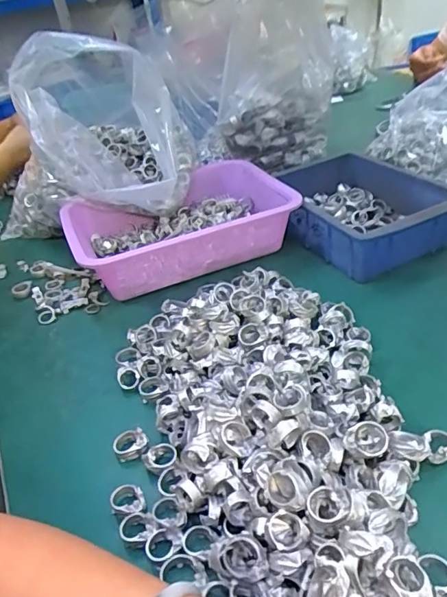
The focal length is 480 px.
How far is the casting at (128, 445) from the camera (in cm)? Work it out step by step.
Endpoints: (113, 451), (148, 438)
Real size ≈ 3.3 cm
Apparent size = √((148 − 113)² + (451 − 438)²) = 37 px
Depth = focal length × real size ÷ apparent size = 480 × 3.3 ÷ 37 = 42.8 cm
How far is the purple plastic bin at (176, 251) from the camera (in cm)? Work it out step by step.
Endpoints: (73, 257), (301, 197)
Real size ≈ 34.0 cm
Apparent size = √((301 − 73)² + (257 − 197)²) = 236 px
Depth = focal length × real size ÷ apparent size = 480 × 34.0 ÷ 236 = 69.2 cm
